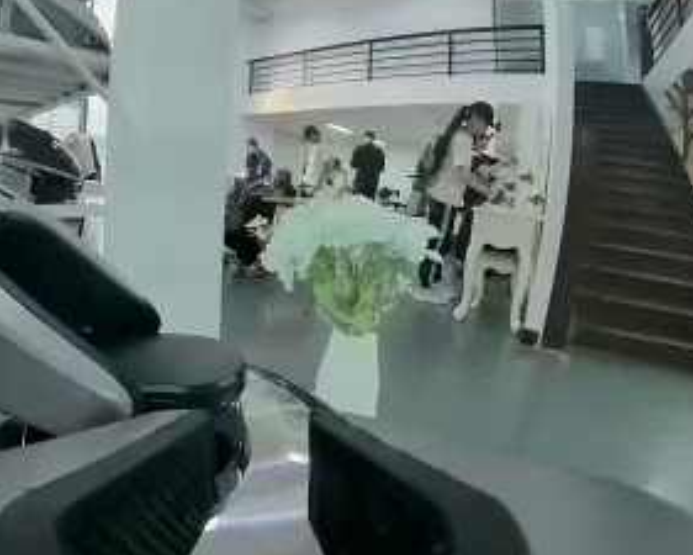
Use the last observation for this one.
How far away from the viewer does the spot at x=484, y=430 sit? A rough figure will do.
Estimated at 1.54 meters.
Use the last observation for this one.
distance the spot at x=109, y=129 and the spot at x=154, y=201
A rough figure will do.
They're about 0.23 meters apart.
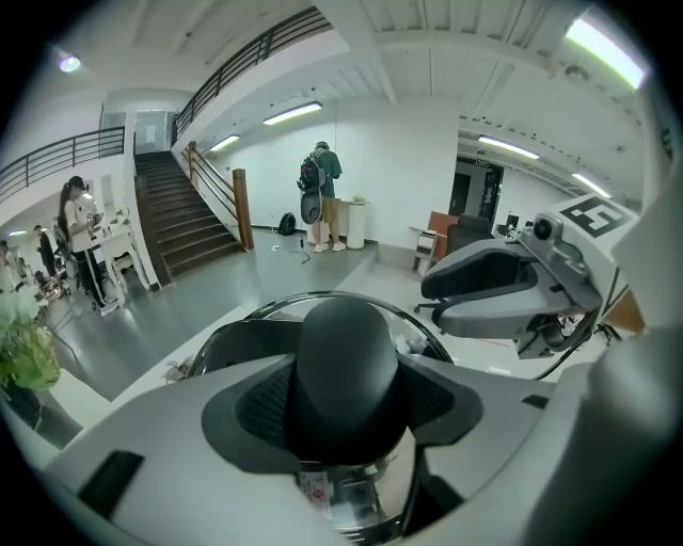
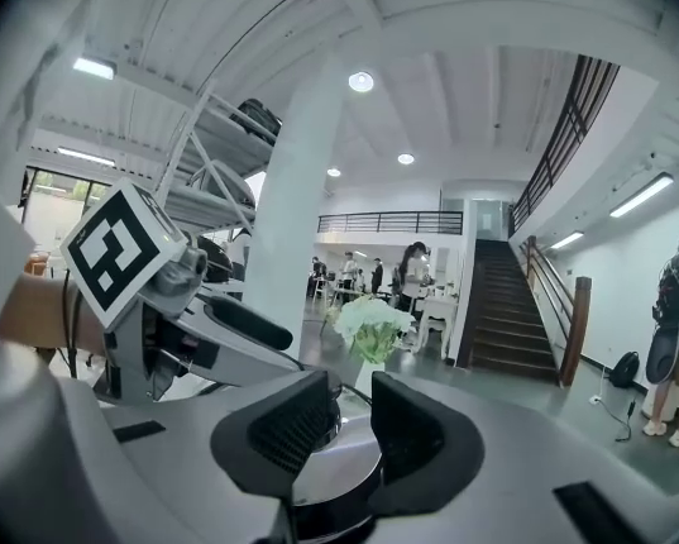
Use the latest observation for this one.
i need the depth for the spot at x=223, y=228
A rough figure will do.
Around 1.56 meters.
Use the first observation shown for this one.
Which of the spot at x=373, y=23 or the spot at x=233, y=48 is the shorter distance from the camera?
The spot at x=233, y=48 sits closer.
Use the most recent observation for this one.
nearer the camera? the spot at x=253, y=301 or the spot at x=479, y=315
The closer one is the spot at x=253, y=301.
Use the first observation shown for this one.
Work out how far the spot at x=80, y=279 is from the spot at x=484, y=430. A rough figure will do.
Around 1.69 meters.
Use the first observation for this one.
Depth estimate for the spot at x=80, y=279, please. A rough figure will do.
About 0.15 meters from the camera.
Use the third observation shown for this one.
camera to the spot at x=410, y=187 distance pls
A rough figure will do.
6.83 meters or so.
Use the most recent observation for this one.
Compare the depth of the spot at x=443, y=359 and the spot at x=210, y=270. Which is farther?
The spot at x=443, y=359 is further away.
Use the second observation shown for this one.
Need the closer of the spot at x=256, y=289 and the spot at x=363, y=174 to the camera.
The spot at x=256, y=289, by the look of it.
